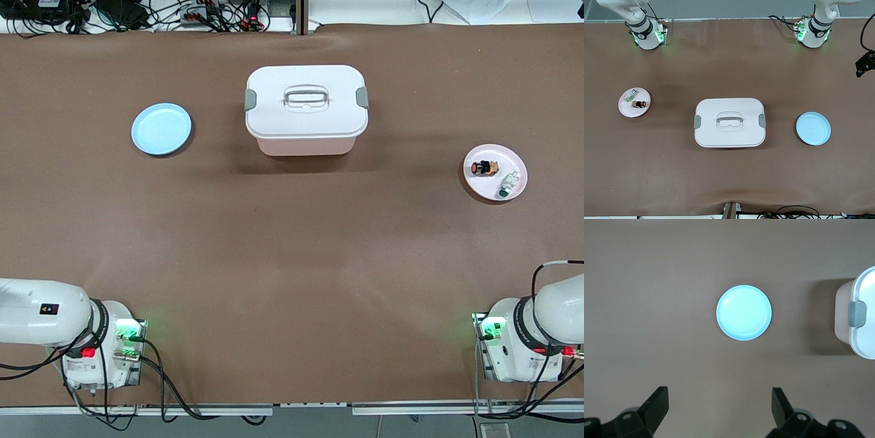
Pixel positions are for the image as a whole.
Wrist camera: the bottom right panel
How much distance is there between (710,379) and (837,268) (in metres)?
0.58

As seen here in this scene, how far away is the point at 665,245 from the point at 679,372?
45.5 cm

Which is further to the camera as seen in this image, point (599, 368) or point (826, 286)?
point (599, 368)

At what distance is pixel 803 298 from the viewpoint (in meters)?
0.60

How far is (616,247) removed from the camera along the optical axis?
0.61 metres

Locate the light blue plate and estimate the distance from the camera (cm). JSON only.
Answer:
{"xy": [743, 313], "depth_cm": 60.8}

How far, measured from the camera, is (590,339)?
662 millimetres

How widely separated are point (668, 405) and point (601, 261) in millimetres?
691

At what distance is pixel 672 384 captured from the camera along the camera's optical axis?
0.67 m

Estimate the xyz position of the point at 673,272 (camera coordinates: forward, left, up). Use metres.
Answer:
(0.613, 0.201, 0.202)

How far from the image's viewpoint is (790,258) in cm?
58.6

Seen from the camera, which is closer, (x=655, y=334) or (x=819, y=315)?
(x=819, y=315)

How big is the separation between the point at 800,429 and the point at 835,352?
2.025 feet

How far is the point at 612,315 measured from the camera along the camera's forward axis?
25.39 inches

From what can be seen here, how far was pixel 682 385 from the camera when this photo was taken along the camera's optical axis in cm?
66.3

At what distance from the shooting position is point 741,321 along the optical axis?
612 mm

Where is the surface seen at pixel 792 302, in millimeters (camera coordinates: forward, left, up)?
(603, -211, 95)

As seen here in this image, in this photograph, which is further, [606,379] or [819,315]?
[606,379]
